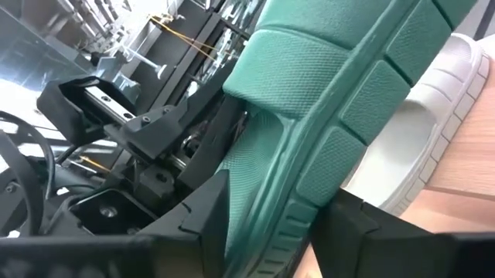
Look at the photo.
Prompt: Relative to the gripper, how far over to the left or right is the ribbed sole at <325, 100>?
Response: right by 1.5 centimetres

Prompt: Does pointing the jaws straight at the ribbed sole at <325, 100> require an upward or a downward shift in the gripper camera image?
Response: up

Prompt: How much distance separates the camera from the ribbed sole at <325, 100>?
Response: 8.0 centimetres

